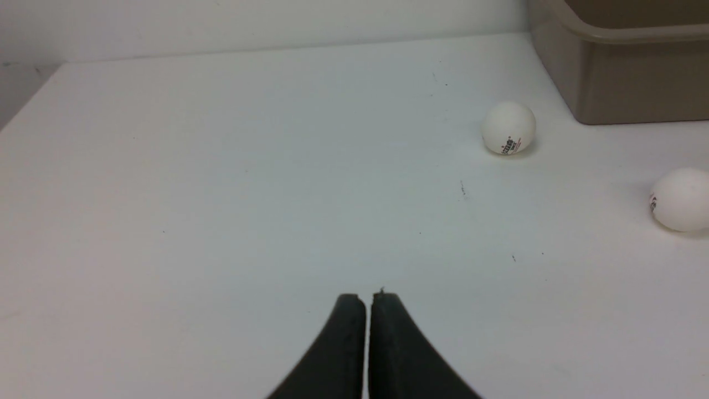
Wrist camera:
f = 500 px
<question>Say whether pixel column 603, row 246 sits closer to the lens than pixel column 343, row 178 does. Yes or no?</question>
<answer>yes</answer>
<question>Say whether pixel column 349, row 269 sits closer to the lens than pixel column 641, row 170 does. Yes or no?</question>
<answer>yes</answer>
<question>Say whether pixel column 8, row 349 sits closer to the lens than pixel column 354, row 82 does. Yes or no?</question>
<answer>yes</answer>
